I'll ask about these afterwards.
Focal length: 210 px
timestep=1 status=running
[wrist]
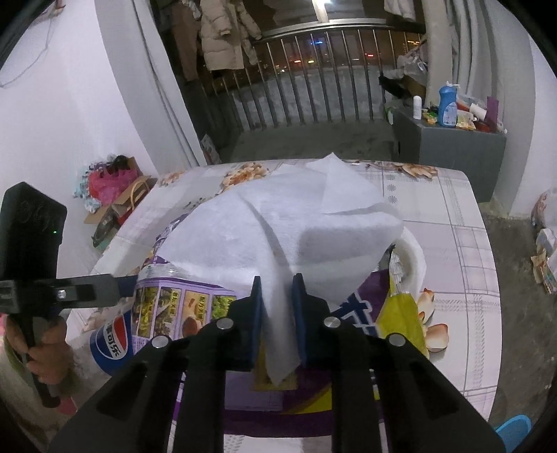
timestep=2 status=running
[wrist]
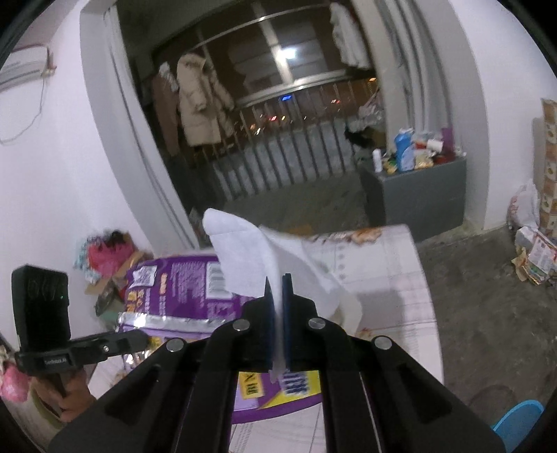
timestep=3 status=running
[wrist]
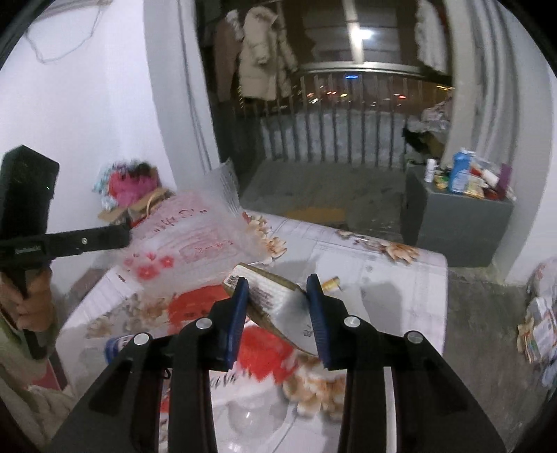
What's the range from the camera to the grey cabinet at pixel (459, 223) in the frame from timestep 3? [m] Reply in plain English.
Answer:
About 0.679 m from the camera.
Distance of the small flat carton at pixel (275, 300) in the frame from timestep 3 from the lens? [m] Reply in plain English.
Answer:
The camera is 0.104 m from the small flat carton at pixel (275, 300) in the frame from timestep 3.
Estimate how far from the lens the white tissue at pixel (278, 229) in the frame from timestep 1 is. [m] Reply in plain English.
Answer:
Depth: 0.127 m.
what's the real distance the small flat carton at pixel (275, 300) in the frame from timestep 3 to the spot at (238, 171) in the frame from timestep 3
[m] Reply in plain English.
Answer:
My estimate is 2.135 m.
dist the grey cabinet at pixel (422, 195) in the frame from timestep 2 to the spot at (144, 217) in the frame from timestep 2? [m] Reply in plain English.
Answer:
Roughly 1.631 m in a straight line.
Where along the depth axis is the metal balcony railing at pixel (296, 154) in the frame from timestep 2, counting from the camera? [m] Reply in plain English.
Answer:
2.264 m, roughly.
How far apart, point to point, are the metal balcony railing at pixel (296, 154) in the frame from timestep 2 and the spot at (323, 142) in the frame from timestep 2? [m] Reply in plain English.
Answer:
About 0.327 m.
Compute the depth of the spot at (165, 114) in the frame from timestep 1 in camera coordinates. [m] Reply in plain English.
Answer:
Approximately 1.098 m.
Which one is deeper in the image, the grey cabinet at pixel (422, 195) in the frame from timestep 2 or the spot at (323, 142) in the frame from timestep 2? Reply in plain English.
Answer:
I'd go with the spot at (323, 142) in the frame from timestep 2.
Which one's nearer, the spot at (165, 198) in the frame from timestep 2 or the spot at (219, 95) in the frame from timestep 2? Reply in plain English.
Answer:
That would be the spot at (165, 198) in the frame from timestep 2.
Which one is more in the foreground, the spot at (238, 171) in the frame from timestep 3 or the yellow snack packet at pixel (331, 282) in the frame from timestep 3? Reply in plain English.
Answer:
Pretty sure it's the yellow snack packet at pixel (331, 282) in the frame from timestep 3.
